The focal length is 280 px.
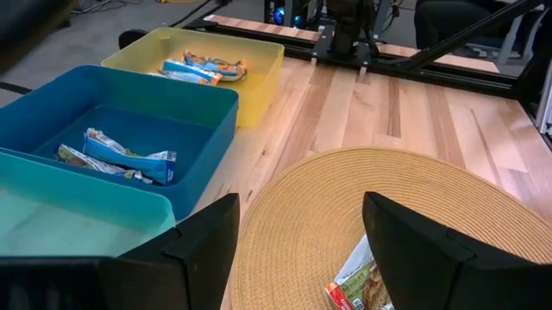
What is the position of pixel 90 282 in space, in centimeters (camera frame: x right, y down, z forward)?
(-2.4, 1.6, 3.5)

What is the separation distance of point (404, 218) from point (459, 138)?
449 mm

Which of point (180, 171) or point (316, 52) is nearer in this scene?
point (180, 171)

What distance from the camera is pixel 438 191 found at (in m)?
0.36

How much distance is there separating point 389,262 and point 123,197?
0.25m

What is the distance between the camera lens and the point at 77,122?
417 millimetres

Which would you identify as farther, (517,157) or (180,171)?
(517,157)

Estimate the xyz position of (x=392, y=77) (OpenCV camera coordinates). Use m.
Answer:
(0.242, -0.172, 0.591)

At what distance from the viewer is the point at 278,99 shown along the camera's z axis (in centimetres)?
50.0

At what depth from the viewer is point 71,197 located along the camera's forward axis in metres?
0.29

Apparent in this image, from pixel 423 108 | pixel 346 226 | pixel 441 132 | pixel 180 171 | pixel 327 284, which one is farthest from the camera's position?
pixel 423 108

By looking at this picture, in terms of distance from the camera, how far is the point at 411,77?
58.0 cm

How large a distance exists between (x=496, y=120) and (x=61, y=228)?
26.20 inches

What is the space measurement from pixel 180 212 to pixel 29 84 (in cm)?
254.2

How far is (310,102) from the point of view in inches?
19.54

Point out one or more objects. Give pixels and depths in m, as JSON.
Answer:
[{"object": "bar", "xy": [354, 284], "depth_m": 0.242}]

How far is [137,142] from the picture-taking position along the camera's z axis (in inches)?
15.58

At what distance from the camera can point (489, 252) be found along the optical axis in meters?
0.06
